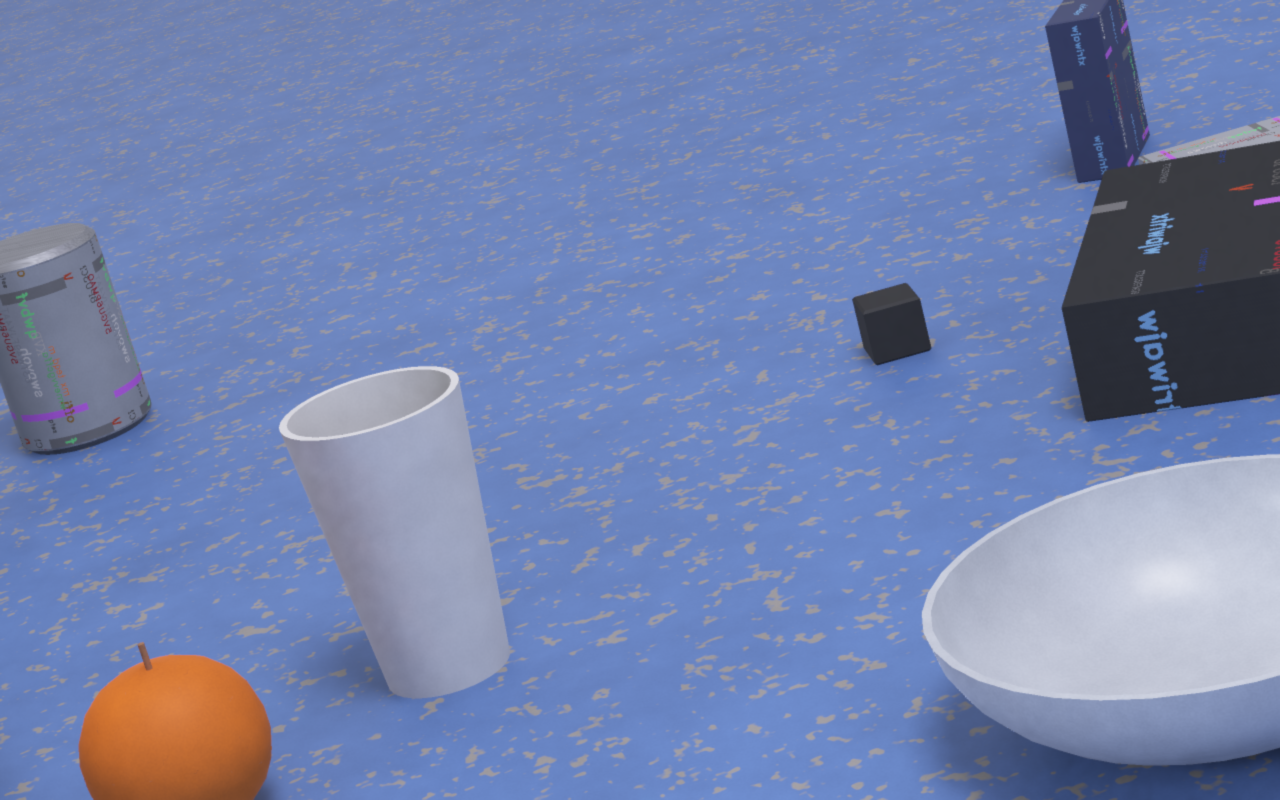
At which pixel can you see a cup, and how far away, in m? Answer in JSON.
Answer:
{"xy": [405, 524], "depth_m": 1.033}

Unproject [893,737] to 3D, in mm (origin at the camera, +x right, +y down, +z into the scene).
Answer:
(86, 114, 935)

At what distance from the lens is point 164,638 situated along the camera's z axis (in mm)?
1196

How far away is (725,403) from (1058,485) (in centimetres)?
23.5

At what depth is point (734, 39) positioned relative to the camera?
6.793 feet

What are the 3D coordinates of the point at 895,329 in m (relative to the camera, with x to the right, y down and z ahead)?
(0.120, -0.033, 1.290)

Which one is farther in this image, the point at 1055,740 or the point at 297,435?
the point at 297,435

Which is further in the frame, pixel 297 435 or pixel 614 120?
pixel 614 120

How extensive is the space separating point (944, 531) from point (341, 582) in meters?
0.278

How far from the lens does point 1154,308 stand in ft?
3.722

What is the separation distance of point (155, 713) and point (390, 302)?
67.0 centimetres

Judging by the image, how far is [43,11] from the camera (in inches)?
125.50

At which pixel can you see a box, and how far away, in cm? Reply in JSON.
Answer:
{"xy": [1097, 85], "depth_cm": 146.7}

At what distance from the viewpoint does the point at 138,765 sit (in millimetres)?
966

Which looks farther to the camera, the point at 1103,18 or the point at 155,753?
the point at 1103,18

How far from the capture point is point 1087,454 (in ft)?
3.699

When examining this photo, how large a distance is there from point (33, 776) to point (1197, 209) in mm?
555

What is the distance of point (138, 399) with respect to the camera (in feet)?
4.947

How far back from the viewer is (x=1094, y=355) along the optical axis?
1.148 metres
